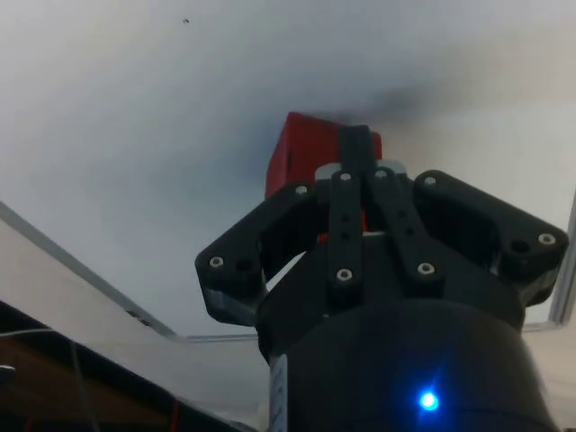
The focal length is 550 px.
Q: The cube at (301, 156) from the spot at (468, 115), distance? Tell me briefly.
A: Around 83 mm, point to point.
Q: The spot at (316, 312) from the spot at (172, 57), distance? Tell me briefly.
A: Around 163 mm, point to point.
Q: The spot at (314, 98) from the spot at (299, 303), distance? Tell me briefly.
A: Around 149 mm, point to point.
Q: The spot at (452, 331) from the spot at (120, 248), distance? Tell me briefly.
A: Around 351 mm, point to point.
